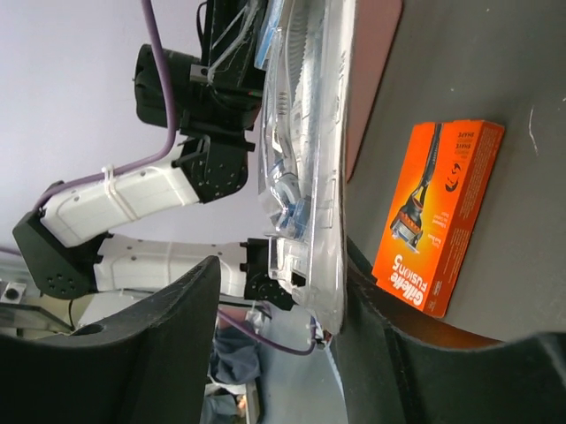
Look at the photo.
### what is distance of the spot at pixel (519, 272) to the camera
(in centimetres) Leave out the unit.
25.0

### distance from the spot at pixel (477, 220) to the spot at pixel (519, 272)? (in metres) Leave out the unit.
0.060

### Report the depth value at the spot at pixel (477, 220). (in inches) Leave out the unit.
11.7

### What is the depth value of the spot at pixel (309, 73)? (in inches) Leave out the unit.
4.9

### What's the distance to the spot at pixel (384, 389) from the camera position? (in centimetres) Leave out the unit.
6.8

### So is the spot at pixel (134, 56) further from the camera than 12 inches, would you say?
Yep.

